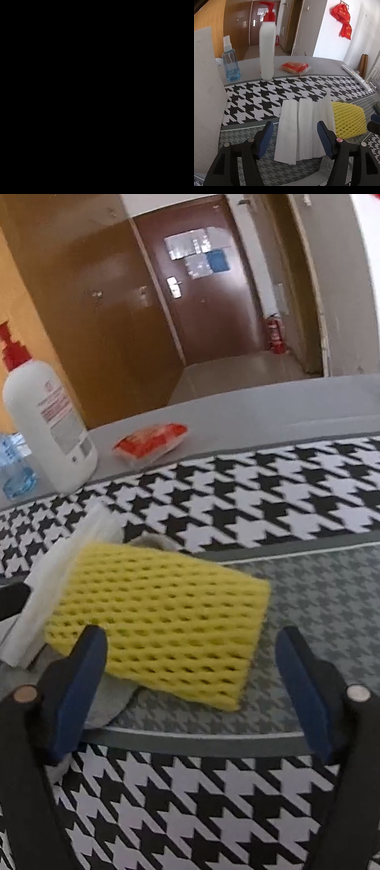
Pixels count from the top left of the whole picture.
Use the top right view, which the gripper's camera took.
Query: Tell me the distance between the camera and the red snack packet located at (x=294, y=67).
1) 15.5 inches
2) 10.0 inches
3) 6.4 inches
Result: 2) 10.0 inches
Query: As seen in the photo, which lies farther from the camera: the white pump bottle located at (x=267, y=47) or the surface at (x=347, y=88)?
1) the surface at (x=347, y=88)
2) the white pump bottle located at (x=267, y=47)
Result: 1) the surface at (x=347, y=88)
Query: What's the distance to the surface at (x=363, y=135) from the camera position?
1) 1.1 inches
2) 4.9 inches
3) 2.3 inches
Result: 2) 4.9 inches
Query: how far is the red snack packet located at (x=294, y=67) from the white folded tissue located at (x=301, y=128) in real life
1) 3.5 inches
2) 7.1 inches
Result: 2) 7.1 inches
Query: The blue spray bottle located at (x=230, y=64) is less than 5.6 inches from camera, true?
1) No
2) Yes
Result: 1) No
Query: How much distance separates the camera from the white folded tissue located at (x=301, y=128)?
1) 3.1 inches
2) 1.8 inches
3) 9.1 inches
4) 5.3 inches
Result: 4) 5.3 inches
